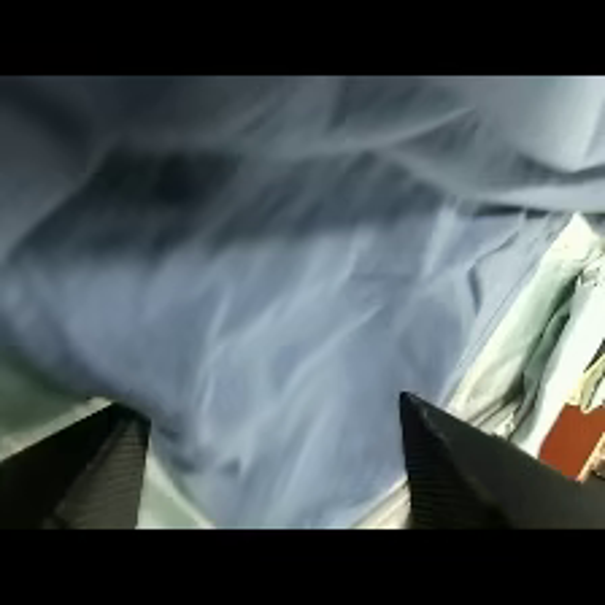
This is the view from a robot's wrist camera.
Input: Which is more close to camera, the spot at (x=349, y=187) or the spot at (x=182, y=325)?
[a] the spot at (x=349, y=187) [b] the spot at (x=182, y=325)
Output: [b] the spot at (x=182, y=325)
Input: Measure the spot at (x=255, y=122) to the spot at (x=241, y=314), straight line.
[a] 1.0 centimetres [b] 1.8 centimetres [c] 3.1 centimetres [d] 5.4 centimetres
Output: [d] 5.4 centimetres
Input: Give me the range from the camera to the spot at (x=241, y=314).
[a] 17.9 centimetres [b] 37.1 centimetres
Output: [a] 17.9 centimetres
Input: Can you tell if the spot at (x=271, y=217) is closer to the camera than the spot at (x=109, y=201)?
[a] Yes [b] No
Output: [b] No
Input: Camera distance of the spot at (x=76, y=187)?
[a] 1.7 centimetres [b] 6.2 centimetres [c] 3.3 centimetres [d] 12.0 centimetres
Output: [d] 12.0 centimetres
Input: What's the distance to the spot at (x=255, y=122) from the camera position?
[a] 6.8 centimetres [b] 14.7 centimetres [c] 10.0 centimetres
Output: [b] 14.7 centimetres
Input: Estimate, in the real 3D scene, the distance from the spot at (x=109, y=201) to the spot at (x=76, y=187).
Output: 0.8 centimetres
